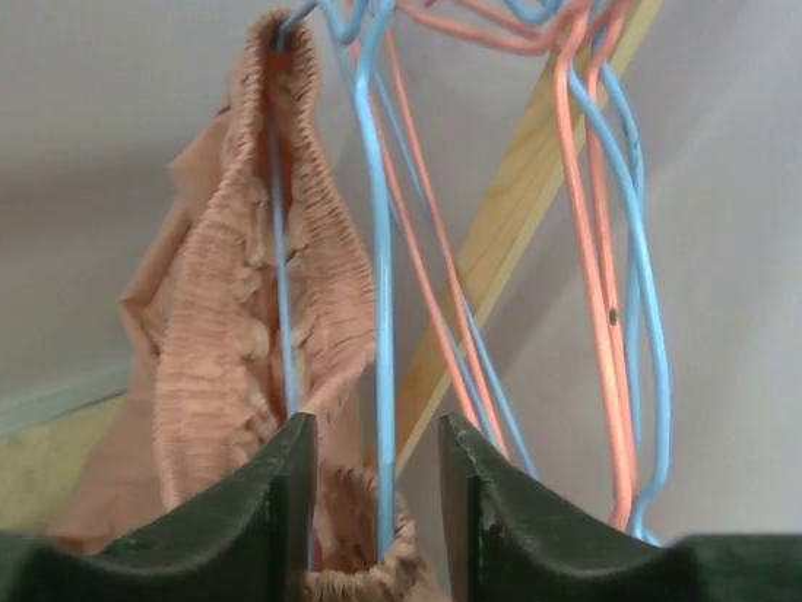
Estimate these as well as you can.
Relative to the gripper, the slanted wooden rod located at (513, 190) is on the right.
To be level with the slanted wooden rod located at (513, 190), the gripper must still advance 13.4 centimeters.
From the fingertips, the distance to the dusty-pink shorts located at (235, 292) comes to 7.6 centimeters.
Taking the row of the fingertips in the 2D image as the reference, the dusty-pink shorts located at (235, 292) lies above it.
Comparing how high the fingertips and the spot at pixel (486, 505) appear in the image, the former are higher.
